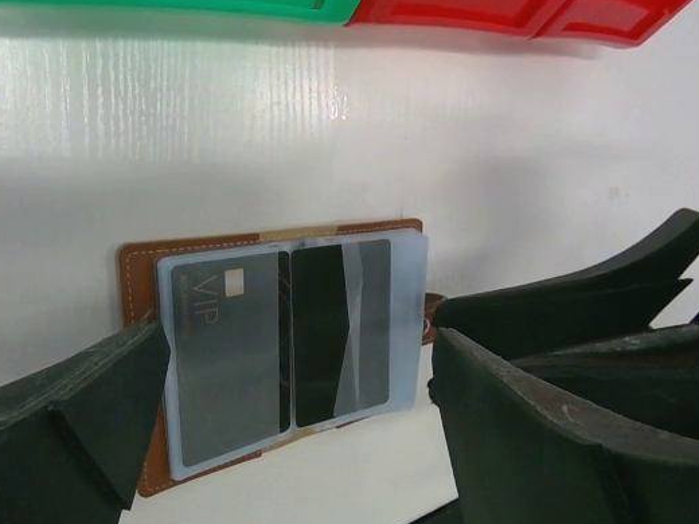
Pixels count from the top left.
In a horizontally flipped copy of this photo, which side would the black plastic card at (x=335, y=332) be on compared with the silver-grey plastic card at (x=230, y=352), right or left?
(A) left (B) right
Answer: A
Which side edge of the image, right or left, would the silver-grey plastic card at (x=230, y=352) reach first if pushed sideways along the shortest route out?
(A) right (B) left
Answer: B
